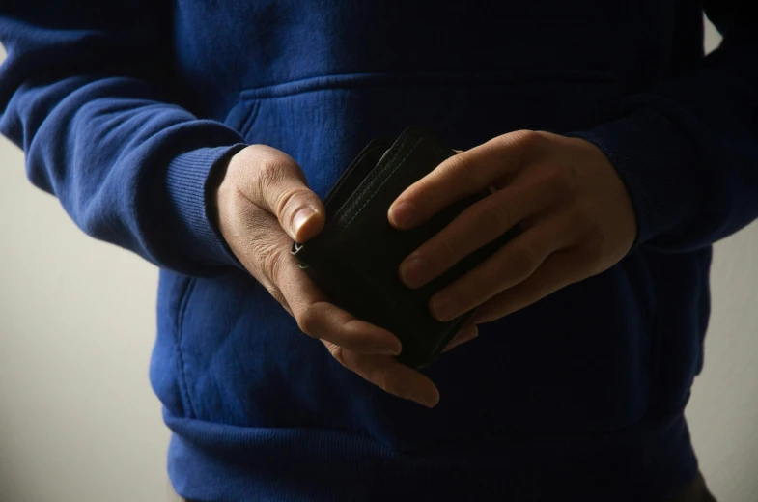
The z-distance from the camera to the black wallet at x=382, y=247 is 21.4 in.
